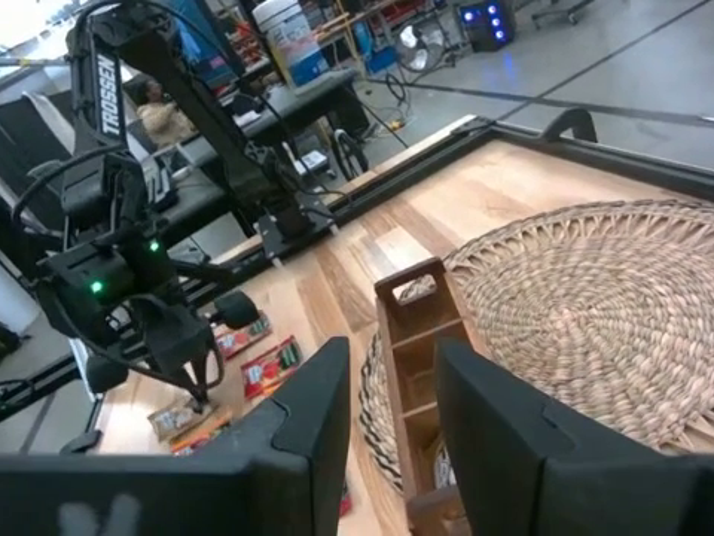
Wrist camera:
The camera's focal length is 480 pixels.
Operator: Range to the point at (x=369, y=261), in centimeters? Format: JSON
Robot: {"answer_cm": 65.8}
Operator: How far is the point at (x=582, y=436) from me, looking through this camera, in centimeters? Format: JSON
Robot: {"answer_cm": 6.3}
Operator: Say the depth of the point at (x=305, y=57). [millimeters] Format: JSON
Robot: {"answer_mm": 1122}
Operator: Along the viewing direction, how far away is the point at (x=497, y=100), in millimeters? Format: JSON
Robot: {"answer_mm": 3428}
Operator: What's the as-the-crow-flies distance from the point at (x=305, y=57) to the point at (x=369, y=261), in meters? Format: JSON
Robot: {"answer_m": 0.683}
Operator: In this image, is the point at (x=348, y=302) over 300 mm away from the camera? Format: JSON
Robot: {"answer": true}
